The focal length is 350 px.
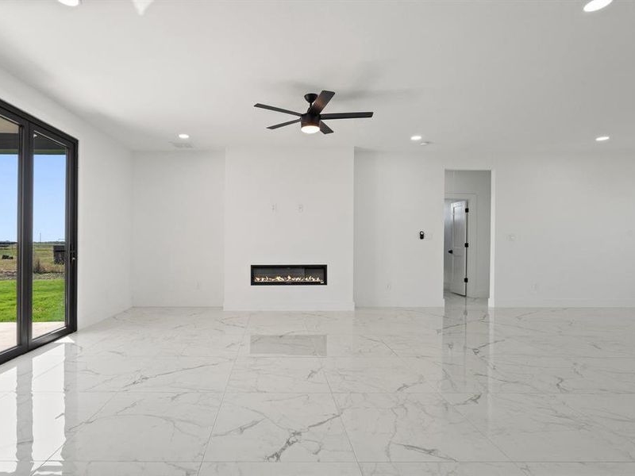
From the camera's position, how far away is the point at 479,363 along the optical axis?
334 cm

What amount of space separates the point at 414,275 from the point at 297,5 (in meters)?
4.96

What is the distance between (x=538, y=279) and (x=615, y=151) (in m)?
2.61

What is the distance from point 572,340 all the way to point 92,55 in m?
5.75

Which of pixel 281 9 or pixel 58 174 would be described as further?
pixel 58 174

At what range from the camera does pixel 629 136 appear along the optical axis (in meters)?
5.38

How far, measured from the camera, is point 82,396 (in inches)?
96.3

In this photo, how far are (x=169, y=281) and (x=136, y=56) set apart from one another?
4.05 m

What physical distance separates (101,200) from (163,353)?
2.78 meters

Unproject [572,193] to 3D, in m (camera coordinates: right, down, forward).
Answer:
(4.58, -0.79, 6.52)

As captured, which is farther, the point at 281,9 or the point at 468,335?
the point at 468,335

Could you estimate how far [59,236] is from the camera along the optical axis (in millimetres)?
4096

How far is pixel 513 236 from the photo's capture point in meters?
6.46

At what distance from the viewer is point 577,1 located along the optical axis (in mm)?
2345

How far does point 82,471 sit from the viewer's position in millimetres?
1645

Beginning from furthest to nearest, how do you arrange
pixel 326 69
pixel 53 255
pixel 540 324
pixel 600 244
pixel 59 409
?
pixel 600 244, pixel 540 324, pixel 53 255, pixel 326 69, pixel 59 409

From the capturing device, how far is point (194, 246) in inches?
240

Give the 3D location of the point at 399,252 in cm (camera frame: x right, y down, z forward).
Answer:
(145, 26, 631)

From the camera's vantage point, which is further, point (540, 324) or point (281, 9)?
point (540, 324)

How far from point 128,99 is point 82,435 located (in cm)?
330

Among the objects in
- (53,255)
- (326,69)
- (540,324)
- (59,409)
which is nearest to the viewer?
(59,409)

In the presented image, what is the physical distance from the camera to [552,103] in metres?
4.04

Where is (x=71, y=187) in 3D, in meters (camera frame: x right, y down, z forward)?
(-3.10, -0.63, 4.26)
